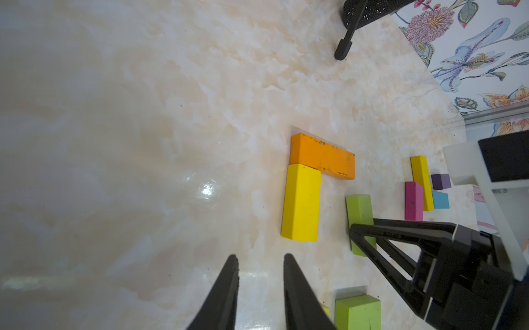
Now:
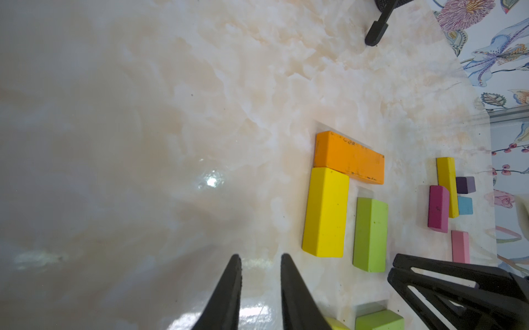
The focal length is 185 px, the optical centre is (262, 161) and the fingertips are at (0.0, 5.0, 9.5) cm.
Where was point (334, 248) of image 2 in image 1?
[308, 233]
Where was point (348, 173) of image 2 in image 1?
[320, 169]
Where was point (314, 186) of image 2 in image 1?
[290, 180]
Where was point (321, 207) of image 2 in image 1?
[295, 197]
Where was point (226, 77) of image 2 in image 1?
[210, 90]
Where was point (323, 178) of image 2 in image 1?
[297, 173]
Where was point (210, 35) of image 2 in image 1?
[196, 57]
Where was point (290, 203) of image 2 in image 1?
[269, 195]
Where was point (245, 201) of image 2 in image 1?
[228, 193]
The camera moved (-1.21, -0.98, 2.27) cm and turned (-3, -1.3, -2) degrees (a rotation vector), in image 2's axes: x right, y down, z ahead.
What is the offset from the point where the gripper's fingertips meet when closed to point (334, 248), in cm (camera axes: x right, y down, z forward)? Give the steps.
Match in image 1: (308, 233)
Lens distortion: small
With the camera's turn undone = (308, 233) rotated by (3, 1.3, 2) degrees = (309, 224)
Parallax in x = 309 - 334 = -25 px
Pixels from centre = 309 - 262 = 47 px
Depth = (focal length × move right - pixels from centre × move ahead) / parallax = (185 × (-1.21) - 47 × 2.27) / (-25) = (-223.85 - 106.69) / (-25) = -330.54 / (-25) = 13.2 cm
Right of the camera ≈ 5.2 cm
Down from the camera ≈ 5.8 cm
From the fingertips = (right, down, depth) - fingertips = (5.2, 5.8, 13.2) - (0.0, 5.0, 9.5) = (5.2, 0.8, 3.7) cm
Between the fingers? no
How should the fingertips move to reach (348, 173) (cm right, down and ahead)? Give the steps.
Match in image 1: (320, 169)
Lens distortion: small
With the camera's turn undone = (320, 169) rotated by (3, 1.3, 2) degrees = (324, 161)
Parallax in x = 324 - 348 = -24 px
Pixels from centre = 324 - 262 = 62 px
Depth = (focal length × move right - pixels from centre × move ahead) / parallax = (185 × (-1.21) - 62 × 2.27) / (-24) = (-223.85 - 140.74) / (-24) = -364.59 / (-24) = 15.2 cm
Right of the camera = (x - centre x) × depth / focal length = (348 - 262) × 15.2 / 185 = 7.1 cm
Down from the camera = (y - centre y) × depth / focal length = (173 - 161) × 15.2 / 185 = 1.0 cm
From the fingertips = (right, down, depth) - fingertips = (7.1, 1.0, 15.2) - (0.0, 5.0, 9.5) = (7.1, -4.0, 5.7) cm
Between the fingers? no
